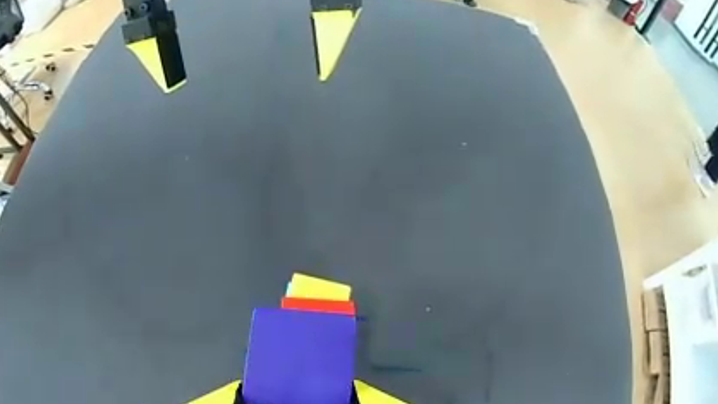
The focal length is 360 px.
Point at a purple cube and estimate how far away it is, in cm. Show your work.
Position in the image: (301, 361)
Edge pixels: (248, 356), (353, 366)
Apparent size = sqrt((353 - 248)**2 + (366 - 356)**2) = 105 px
Real size ~ 2.9 cm
Depth = focal length * real size / apparent size = 360 * 2.9 / 105 = 9.9 cm
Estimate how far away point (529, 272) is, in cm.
27.9
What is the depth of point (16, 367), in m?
0.242
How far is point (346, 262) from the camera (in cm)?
28.3
